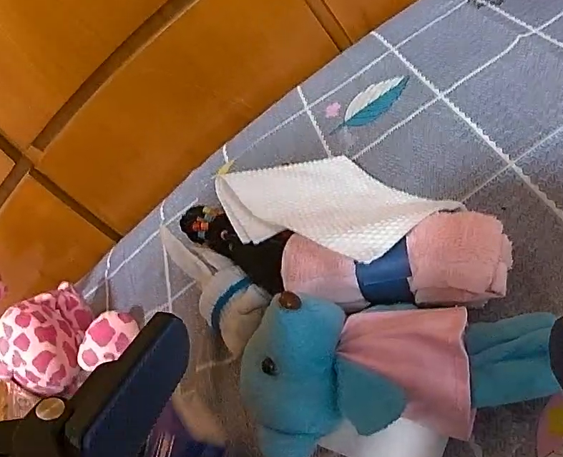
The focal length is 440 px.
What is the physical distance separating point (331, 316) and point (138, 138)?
39.1 centimetres

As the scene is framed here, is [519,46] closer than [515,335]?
No

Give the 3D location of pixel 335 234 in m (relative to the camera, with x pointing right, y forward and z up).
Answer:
(0.029, 0.231, -0.003)

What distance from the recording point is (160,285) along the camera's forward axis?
416 millimetres

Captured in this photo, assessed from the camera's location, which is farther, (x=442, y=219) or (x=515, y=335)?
(x=442, y=219)

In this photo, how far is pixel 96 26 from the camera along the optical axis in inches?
15.91

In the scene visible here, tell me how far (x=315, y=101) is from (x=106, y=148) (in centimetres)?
25.7

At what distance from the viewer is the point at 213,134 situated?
510 mm

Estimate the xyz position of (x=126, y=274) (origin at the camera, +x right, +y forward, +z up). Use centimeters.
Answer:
(-17.5, 47.1, -5.3)

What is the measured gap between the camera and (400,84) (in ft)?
1.165

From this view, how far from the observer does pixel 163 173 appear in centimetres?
52.8

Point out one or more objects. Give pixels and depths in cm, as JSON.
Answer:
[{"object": "blue plush toy", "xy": [320, 379], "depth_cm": 17.2}]

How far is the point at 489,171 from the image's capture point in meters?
0.250

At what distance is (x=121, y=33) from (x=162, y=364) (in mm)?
419

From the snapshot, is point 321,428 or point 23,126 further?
point 23,126

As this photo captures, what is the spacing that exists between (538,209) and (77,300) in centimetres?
42.0

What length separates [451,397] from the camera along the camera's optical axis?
0.154 meters

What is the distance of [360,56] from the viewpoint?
16.66 inches
